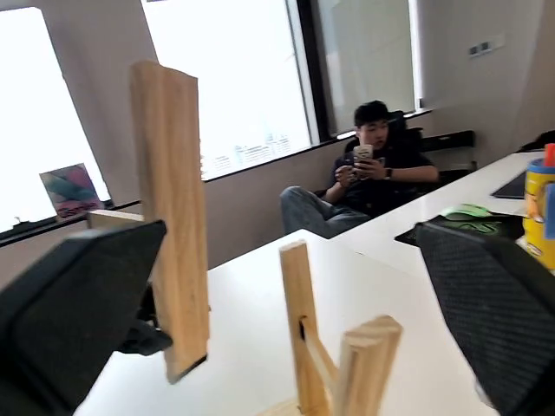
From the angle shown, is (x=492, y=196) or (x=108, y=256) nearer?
(x=108, y=256)

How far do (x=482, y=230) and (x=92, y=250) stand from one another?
0.865 m

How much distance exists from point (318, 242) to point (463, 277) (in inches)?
32.66

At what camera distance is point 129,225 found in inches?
2.99

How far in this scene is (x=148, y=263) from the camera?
3.14 inches

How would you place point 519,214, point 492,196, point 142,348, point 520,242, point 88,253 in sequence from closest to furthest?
point 88,253, point 142,348, point 520,242, point 519,214, point 492,196

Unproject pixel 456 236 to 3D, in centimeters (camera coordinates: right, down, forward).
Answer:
(4.5, 0.4, 6.8)

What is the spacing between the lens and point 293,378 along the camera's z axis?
1.397 ft

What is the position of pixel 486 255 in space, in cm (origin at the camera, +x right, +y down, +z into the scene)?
(4.5, 0.8, 5.9)

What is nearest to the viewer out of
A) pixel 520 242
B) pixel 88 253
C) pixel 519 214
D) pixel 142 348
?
pixel 88 253

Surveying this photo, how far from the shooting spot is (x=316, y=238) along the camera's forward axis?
916mm

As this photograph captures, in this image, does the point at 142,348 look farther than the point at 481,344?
Yes

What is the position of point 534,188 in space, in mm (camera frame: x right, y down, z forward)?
(458, -56, 476)

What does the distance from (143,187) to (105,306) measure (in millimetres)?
137

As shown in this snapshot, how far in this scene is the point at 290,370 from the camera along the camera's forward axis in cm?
44.1

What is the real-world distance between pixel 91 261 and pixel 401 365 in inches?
17.94

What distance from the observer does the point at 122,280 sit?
0.070m

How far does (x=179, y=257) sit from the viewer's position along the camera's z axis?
20.2cm

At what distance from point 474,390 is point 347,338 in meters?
0.301

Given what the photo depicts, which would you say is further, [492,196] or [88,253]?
[492,196]

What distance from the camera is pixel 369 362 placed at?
169 millimetres

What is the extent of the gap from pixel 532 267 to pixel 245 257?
89.0 cm

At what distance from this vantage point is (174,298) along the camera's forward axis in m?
0.206
